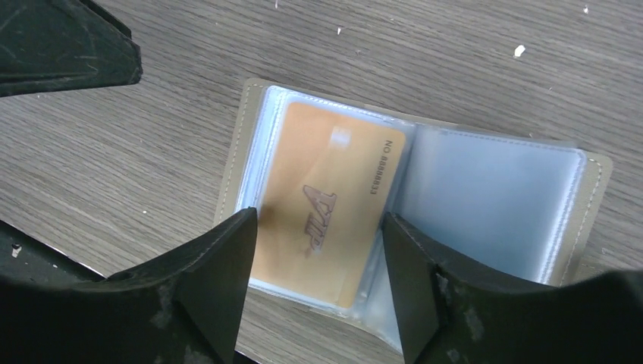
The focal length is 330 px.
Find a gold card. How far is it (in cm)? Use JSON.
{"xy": [338, 153], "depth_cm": 14.6}
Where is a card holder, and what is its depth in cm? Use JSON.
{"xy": [499, 193], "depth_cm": 11.5}
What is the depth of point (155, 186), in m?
0.179
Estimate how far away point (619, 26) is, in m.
0.134
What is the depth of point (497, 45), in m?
0.143
